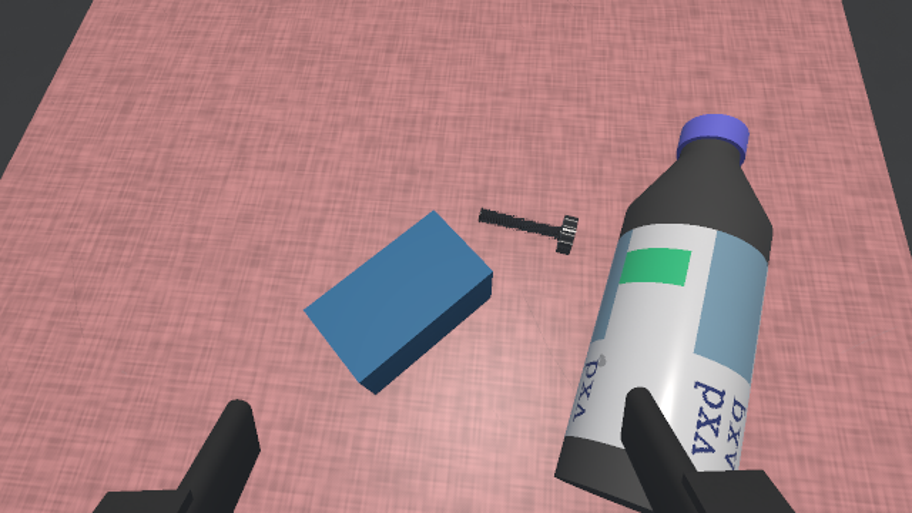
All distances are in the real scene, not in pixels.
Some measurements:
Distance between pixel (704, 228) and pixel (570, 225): 0.06 m
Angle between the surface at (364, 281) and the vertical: 90°
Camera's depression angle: 67°
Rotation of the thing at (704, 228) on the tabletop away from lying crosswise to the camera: 70°
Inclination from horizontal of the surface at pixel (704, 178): 31°
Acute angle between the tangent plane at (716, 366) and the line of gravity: 74°
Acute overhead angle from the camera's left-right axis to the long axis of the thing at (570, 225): 16°
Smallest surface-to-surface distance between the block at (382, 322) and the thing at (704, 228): 0.05 m
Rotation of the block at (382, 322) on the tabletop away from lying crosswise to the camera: 41°
